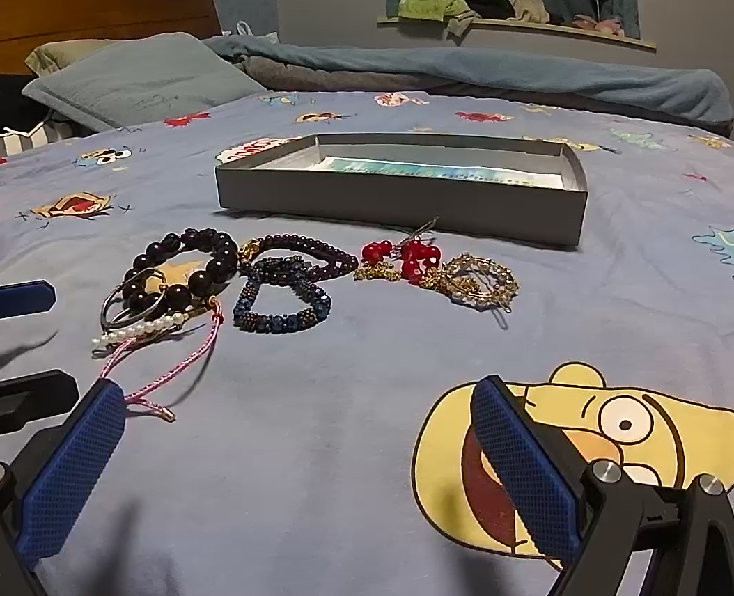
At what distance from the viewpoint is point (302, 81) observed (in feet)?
4.192

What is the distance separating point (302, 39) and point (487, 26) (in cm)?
114.0

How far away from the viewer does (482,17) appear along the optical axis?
195.8 centimetres

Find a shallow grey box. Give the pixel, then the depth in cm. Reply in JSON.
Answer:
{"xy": [404, 205], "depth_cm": 28.8}

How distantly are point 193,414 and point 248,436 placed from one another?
2.7cm

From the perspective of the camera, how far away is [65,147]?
67.8 cm

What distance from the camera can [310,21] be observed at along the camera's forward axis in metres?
2.219

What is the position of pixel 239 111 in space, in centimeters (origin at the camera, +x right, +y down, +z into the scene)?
(-28.8, -43.4, 89.8)

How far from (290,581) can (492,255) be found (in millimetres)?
201

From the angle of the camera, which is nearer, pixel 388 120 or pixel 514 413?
pixel 514 413

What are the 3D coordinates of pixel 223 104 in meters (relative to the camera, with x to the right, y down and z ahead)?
(-0.369, -0.515, 1.008)

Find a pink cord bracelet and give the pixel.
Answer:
(186, 365)

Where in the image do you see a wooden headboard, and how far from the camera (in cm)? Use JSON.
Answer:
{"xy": [20, 40], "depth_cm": 81.3}

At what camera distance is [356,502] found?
0.416ft

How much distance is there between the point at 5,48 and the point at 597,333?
4.987 feet

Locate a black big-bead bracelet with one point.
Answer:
[214, 254]

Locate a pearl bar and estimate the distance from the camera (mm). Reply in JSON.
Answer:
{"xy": [137, 331], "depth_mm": 198}

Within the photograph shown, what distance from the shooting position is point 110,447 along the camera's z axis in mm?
91

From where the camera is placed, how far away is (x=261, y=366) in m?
0.177

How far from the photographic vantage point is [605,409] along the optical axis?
0.146 meters

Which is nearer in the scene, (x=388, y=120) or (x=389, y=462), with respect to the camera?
(x=389, y=462)

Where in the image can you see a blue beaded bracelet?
(278,319)

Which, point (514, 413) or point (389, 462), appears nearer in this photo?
point (514, 413)
